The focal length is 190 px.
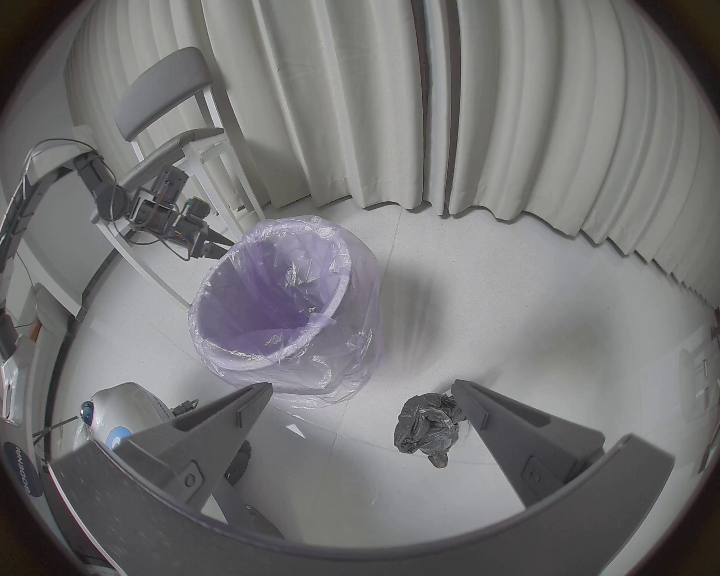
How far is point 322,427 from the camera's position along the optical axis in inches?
12.42

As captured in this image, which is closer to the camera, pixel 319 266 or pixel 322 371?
pixel 322 371

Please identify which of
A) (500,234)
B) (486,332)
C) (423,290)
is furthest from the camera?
(500,234)

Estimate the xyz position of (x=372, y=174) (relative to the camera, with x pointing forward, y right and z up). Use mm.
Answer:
(605, 43, 385)

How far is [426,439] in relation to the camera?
17.4 centimetres

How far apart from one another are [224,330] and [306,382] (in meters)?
0.14

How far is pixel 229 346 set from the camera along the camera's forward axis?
182 mm

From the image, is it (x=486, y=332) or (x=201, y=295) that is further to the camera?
(x=486, y=332)

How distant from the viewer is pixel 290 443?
300mm

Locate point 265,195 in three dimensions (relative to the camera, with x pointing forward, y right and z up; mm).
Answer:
(799, -438, 432)

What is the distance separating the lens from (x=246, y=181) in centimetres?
65.1

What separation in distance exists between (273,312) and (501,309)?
49.6 cm

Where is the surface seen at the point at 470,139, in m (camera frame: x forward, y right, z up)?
(0.402, 0.300, 0.402)

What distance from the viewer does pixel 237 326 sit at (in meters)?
0.26

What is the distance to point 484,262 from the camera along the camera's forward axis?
1.589 ft

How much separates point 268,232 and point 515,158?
2.186 ft

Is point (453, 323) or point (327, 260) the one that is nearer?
point (327, 260)

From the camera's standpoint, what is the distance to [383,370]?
1.211 ft

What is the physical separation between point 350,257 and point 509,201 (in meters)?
0.61

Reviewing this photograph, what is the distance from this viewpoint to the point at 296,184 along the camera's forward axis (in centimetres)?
77.8

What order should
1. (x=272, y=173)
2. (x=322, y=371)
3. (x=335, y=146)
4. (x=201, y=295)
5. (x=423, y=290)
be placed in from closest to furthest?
(x=322, y=371) < (x=201, y=295) < (x=423, y=290) < (x=335, y=146) < (x=272, y=173)

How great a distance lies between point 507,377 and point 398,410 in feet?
0.75

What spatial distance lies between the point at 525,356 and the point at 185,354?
888 millimetres
